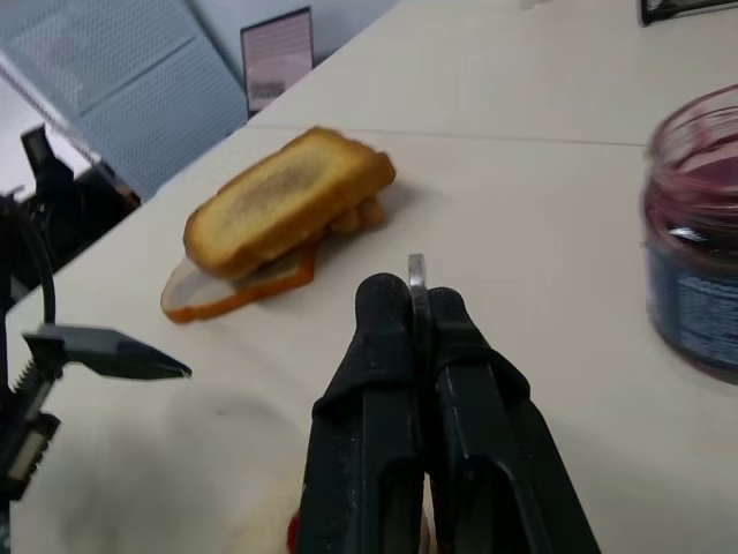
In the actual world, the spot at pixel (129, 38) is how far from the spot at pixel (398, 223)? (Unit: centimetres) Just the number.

133.2

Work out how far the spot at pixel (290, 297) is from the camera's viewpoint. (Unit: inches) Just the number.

12.0

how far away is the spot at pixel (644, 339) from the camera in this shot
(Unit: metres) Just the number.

0.179

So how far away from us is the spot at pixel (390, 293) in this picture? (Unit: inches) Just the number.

3.5

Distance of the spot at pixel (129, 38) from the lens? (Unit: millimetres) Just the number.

1259

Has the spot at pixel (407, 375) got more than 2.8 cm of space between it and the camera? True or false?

true

